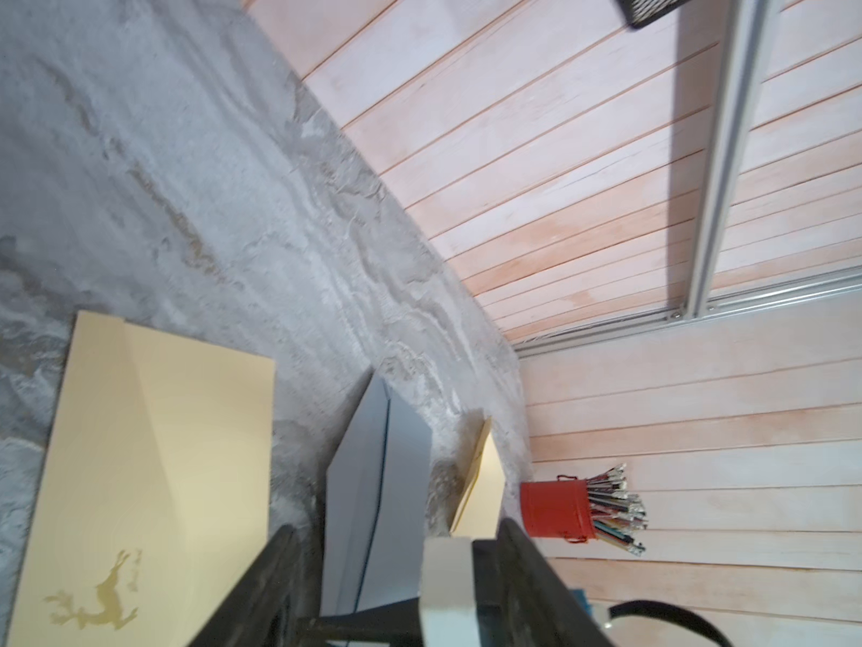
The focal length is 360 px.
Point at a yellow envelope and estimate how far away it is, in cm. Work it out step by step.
Pixel: (152, 504)
Edge pixels: (42, 478), (267, 526)
Size in the image = √((267 - 42)² + (526 - 478)²) = 230 px
Real size ≈ 10.9 cm
Distance = focal length · real size / size in the image = 360 · 10.9 / 230 = 17.1 cm
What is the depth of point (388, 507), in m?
0.32
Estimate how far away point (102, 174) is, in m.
0.18
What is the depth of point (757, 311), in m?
0.72
